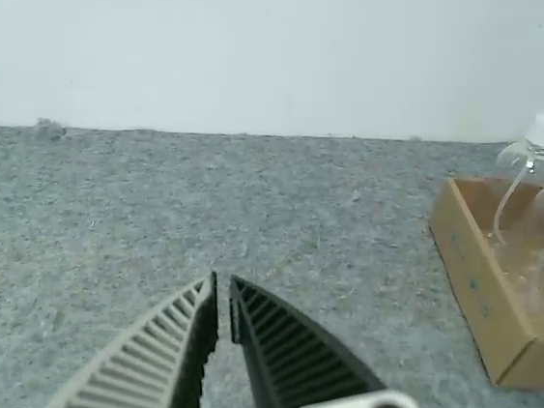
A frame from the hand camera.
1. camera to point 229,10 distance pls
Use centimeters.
45.1 cm
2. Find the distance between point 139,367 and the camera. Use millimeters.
89 mm
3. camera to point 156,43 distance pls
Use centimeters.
46.8 cm
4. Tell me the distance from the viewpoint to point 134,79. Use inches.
19.3 in
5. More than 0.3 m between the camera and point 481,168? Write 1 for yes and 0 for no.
1
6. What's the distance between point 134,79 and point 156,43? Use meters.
0.050 m
